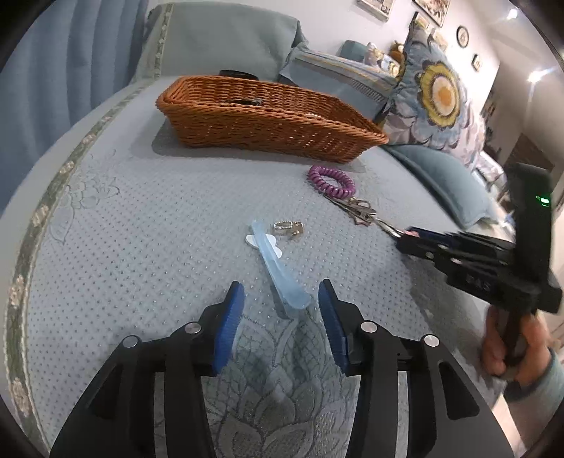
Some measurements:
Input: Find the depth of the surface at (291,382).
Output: 9.8 cm
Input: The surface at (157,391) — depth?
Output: 7.4 cm
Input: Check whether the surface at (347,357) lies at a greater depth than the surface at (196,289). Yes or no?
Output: no
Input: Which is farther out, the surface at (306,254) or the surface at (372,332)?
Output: the surface at (306,254)
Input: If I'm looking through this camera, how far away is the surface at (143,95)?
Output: 39.2 cm
